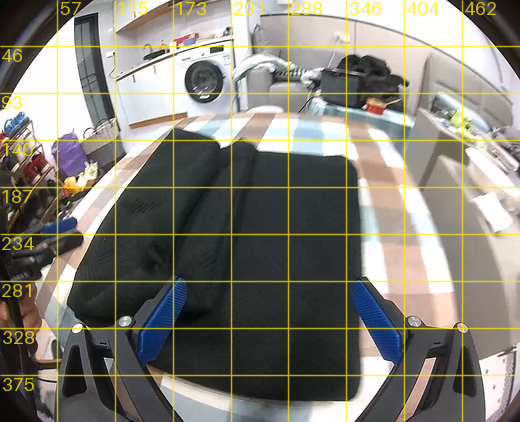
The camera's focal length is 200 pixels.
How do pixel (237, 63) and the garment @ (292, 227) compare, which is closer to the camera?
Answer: The garment @ (292, 227)
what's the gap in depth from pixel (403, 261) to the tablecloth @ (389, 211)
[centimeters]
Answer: 5.6 centimeters
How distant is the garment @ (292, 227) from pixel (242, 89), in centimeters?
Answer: 213.6 centimeters
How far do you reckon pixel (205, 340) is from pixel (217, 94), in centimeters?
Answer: 241.2 centimeters
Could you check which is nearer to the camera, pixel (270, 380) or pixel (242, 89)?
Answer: Pixel (270, 380)
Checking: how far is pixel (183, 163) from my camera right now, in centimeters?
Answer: 27.2 centimeters
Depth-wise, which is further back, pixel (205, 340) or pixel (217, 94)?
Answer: Pixel (217, 94)
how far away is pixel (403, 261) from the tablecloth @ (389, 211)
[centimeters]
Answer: 8.8 centimeters
